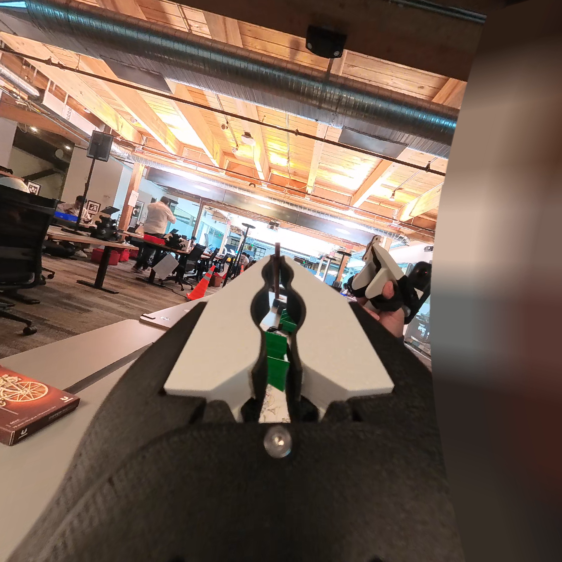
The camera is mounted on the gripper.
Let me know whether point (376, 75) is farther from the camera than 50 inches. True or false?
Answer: true
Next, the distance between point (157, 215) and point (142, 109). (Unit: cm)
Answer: 220.2
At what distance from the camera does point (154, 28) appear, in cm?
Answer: 219.8
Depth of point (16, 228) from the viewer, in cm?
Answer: 152.8
